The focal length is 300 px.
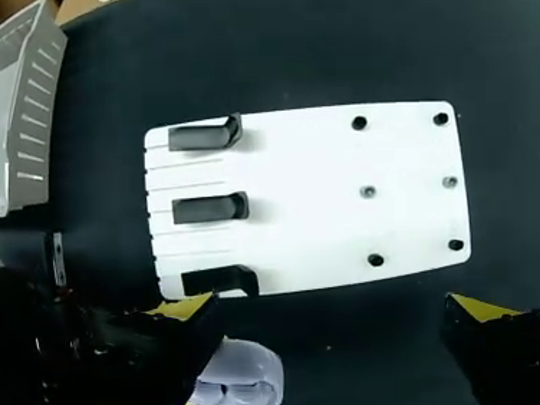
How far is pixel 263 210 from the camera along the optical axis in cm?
26.1

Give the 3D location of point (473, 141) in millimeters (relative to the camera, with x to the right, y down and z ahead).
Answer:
(201, -61, 249)

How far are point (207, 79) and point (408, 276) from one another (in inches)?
10.58

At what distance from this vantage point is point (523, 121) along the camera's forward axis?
242 millimetres

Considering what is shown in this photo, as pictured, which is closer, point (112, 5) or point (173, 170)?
point (173, 170)

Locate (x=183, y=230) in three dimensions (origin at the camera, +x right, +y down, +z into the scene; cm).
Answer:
(-8.0, 2.6, 26.8)

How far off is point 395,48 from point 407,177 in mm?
135

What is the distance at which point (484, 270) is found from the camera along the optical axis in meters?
0.247

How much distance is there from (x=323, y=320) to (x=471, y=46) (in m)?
0.333

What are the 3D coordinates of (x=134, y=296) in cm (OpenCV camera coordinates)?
(-14.3, 9.6, 28.1)

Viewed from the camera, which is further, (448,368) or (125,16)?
(125,16)

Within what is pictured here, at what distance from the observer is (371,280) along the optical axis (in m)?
0.253

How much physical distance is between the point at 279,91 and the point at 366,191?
122 millimetres

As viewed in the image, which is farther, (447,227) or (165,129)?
(165,129)

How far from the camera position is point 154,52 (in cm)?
28.1

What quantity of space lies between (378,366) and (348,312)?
0.238 feet

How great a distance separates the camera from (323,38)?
0.866 feet

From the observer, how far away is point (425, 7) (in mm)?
253

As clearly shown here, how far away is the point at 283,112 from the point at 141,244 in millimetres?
185

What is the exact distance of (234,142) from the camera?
0.243 m

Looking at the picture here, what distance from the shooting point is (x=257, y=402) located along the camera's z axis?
10.9 cm
